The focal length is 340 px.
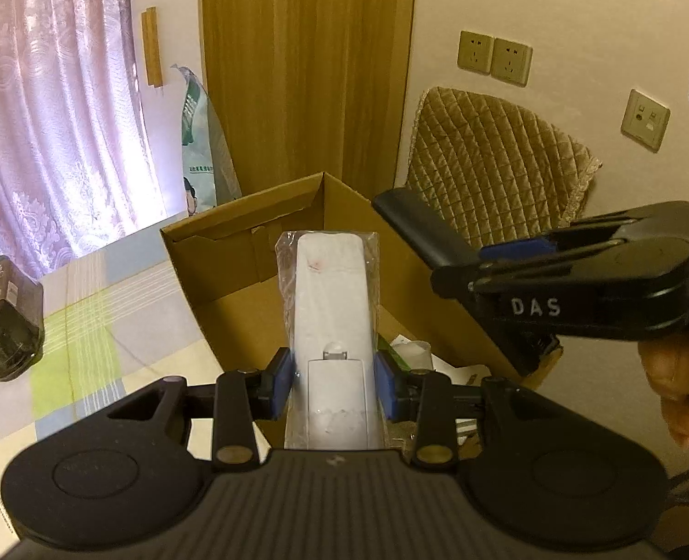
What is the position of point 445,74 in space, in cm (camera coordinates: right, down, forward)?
(23.2, -46.7, 65.5)

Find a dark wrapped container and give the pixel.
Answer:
[6, 320]

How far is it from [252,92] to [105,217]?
3.434 ft

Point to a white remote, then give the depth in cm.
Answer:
(332, 311), 16.4 cm

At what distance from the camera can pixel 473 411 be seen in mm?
91

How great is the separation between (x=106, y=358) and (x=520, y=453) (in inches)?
17.07

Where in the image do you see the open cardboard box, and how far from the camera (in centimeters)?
(233,255), 39.1 centimeters

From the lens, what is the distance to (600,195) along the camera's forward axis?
50.9cm

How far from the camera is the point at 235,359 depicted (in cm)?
35.8

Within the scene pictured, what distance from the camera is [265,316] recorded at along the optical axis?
40.6 cm

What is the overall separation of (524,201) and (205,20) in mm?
648

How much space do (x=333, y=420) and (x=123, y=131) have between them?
4.427 feet

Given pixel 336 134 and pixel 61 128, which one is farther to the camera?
pixel 61 128

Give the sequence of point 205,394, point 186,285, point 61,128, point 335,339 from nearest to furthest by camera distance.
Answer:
point 205,394 < point 335,339 < point 186,285 < point 61,128

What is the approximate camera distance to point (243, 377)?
0.10 metres

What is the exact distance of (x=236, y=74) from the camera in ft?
1.58

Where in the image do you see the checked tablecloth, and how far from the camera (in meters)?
(96,338), 0.354 meters

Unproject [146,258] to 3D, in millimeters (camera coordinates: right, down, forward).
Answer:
(-309, -33, 472)

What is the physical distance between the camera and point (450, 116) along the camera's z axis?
2.109ft

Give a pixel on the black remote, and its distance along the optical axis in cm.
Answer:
(416, 223), 21.3 cm

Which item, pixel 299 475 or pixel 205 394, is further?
pixel 205 394

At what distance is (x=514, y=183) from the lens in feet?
1.94
